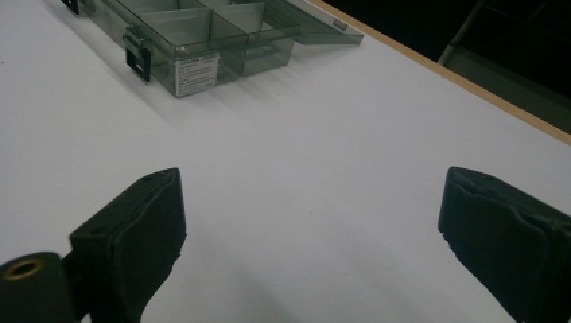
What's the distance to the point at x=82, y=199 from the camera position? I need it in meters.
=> 0.145 meters.
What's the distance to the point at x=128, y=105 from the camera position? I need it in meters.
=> 0.199 meters.
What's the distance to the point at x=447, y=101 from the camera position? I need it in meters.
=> 0.329 meters.
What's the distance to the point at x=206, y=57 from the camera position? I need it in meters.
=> 0.209 meters.
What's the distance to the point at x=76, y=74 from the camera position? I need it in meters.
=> 0.208 meters.
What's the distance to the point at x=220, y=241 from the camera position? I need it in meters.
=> 0.148 meters.
